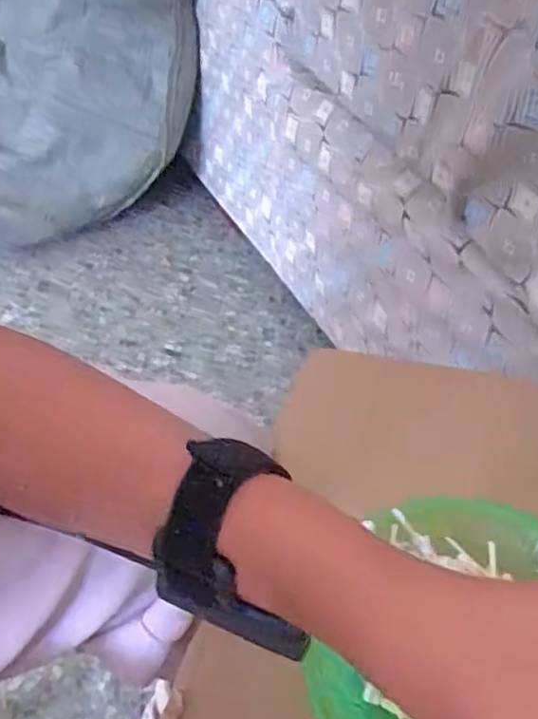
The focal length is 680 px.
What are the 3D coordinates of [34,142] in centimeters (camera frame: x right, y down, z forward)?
(-46.0, -42.5, 133.6)

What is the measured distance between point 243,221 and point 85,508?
3.548 ft

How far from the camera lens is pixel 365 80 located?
2.584 feet

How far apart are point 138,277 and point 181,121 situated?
1.050 feet

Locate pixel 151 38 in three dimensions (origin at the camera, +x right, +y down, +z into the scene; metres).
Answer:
(-0.216, -0.589, 1.247)

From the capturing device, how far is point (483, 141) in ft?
1.880

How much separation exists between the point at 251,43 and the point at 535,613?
1041 millimetres

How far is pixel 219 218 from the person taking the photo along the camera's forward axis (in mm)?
1442

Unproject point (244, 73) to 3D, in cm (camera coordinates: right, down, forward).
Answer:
(-4.0, -46.7, 111.0)

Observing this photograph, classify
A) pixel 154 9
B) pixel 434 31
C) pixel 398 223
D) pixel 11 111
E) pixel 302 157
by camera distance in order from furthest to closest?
1. pixel 11 111
2. pixel 154 9
3. pixel 302 157
4. pixel 398 223
5. pixel 434 31

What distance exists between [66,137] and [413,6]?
0.864 metres

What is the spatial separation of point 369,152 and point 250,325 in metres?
0.458

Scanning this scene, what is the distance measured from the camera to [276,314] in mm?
1245

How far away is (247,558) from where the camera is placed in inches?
9.32

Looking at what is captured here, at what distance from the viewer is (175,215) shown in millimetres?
1477

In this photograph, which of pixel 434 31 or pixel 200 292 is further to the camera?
pixel 200 292

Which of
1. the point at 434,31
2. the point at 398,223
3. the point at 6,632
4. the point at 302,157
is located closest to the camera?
the point at 6,632

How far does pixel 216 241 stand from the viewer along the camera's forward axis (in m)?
1.412

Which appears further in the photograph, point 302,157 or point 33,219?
point 33,219

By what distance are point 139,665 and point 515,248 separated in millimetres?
469

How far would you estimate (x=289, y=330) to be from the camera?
121.9cm

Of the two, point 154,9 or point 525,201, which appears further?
point 154,9

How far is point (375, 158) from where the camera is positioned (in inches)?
32.99
